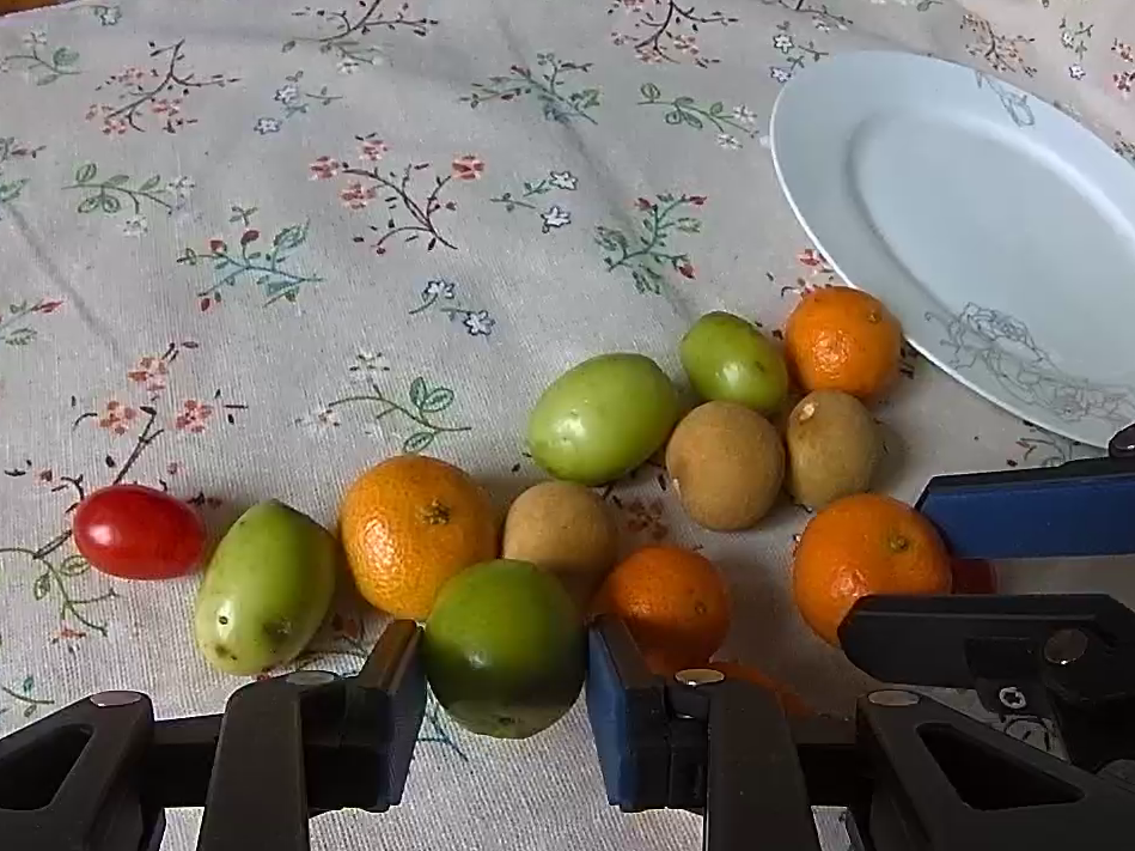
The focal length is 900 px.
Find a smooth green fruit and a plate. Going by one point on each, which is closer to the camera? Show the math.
Smooth green fruit: pixel (274, 567), depth: about 16.8 cm
Plate: pixel (1032, 265), depth: about 28.2 cm
Comparison: 16.8 < 28.2
Closer to the camera: smooth green fruit
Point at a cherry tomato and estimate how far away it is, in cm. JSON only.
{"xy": [128, 529], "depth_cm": 17.5}
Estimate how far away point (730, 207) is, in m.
0.283
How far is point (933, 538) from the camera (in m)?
0.168
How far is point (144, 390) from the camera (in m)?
0.216
